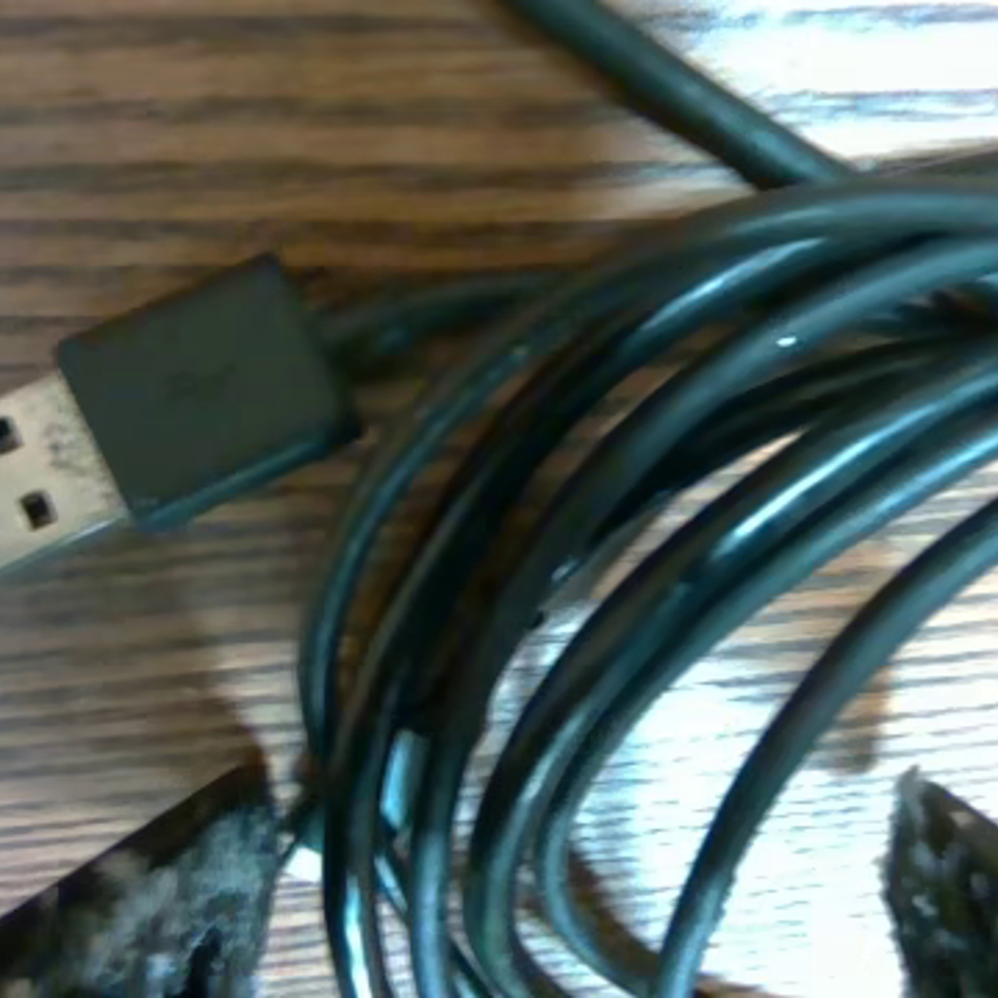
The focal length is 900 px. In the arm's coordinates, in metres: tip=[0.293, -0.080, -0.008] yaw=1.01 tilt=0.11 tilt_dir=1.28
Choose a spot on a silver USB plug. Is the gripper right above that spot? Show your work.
Silver USB plug: at (9, 461)
Spot straight below the gripper: (584, 820)
Gap right in the image ~ -0.047 m
Gap up in the image ~ 0.043 m
Image right, in the arm's axes = (cos(yaw), sin(yaw)) = (cos(1.01), sin(1.01)) = (0.532, 0.847)
Image up, in the arm's axes = (-sin(yaw), cos(yaw)) = (-0.847, 0.532)
Move = gap right * image right + gap up * image up = -0.047 * (0.532, 0.847) + 0.043 * (-0.847, 0.532) = (-0.061, -0.017) m
New position = tip + move = (0.293, -0.080) + (-0.061, -0.017) = (0.232, -0.097) m
Length of the move = sqrt((-0.061)**2 + (-0.017)**2) = 0.063 m
Lined up (within 0.02 m)? 0.063 >= 0.02, so no
